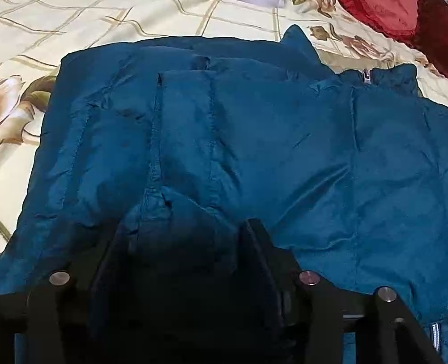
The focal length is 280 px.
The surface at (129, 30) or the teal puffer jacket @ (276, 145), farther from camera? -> The surface at (129, 30)
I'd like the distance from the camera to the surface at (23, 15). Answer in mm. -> 266 mm
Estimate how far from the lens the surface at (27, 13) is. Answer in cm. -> 27.1 cm
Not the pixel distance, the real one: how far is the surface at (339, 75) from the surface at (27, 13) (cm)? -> 43.7 cm
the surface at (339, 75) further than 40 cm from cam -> No
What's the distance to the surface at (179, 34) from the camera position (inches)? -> 11.8 in
